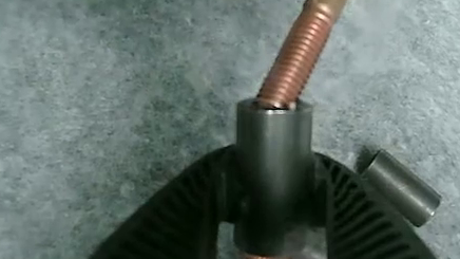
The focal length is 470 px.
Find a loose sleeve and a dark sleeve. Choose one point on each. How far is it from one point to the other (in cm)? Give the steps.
Loose sleeve: pixel (401, 186), depth ≈ 20.1 cm
Dark sleeve: pixel (275, 130), depth ≈ 11.2 cm
Gap in the image plane ≈ 6.0 cm
Depth gap = 20.1 − 11.2 = 8.9 cm
Distance = √(gap in the image plane² + depth gap²) = √(6.0² + 8.9²) = 10.7 cm
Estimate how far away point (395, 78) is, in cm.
25.9
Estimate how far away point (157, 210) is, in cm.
9.7
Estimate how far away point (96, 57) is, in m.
0.20
